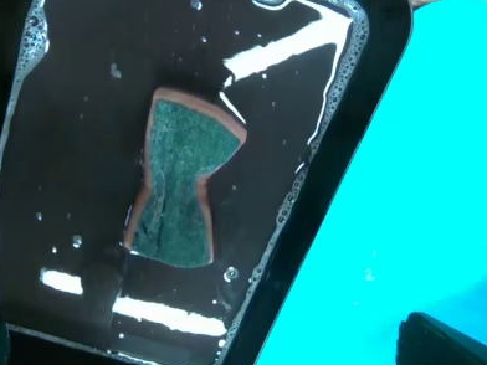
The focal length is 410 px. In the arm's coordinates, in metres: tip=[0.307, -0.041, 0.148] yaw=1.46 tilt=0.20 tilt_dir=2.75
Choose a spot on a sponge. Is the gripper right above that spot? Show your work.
Sponge: pixel (195, 135)
Spot straight below the gripper: (189, 186)
Gap right in the picture ~ 0.003 m
Gap up in the picture ~ 0.028 m
Picture right, in the arm's axes = (cos(yaw), sin(yaw)) = (cos(1.46), sin(1.46)) = (0.111, 0.994)
Picture up, in the arm's axes = (-sin(yaw), cos(yaw)) = (-0.994, 0.111)
Move = gap right * picture right + gap up * picture up = 0.003 * (0.111, 0.994) + 0.028 * (-0.994, 0.111) = (-0.027, 0.006) m
Target = tip + move = (0.307, -0.041) + (-0.027, 0.006) = (0.280, -0.035) m
Distance to move = sqrt((-0.027)**2 + 0.006**2) = 0.028 m
Lined up (within 0.02 m)? 0.028 >= 0.02, so no
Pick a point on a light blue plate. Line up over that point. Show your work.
Light blue plate: pixel (457, 240)
Spot straight below the gripper: (189, 186)
Gap right in the picture ~ 0.175 m
Gap up in the picture ~ -0.042 m
Picture right, in the arm's axes = (cos(yaw), sin(yaw)) = (cos(1.46), sin(1.46)) = (0.111, 0.994)
Picture up, in the arm's axes = (-sin(yaw), cos(yaw)) = (-0.994, 0.111)
Move = gap right * picture right + gap up * picture up = 0.175 * (0.111, 0.994) + (-0.042) * (-0.994, 0.111) = (0.061, 0.169) m
Target = tip + move = (0.307, -0.041) + (0.061, 0.169) = (0.368, 0.128) m
Distance to move = sqrt(0.061**2 + 0.169**2) = 0.180 m
Already lined up (within 0.02 m)? 0.180 >= 0.02, so no
